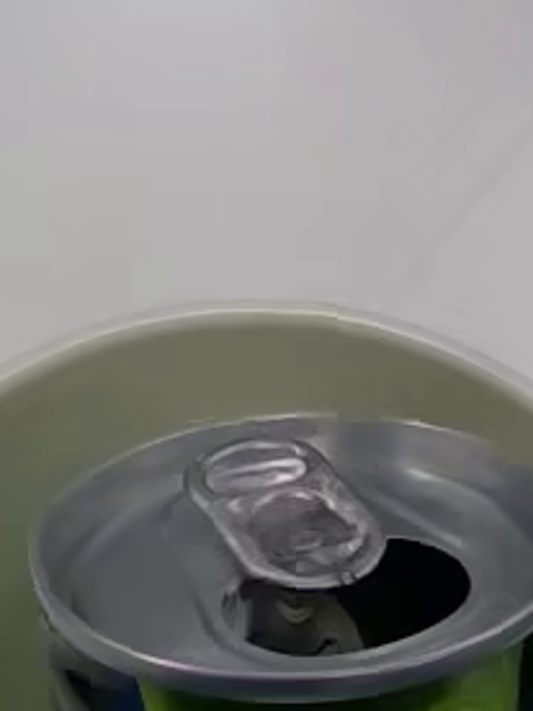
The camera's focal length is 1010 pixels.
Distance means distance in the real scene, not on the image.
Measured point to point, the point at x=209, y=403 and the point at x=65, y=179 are 302 millimeters apart.
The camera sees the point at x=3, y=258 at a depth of 506 millimeters.
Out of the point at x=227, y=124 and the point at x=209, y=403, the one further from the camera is the point at x=227, y=124.
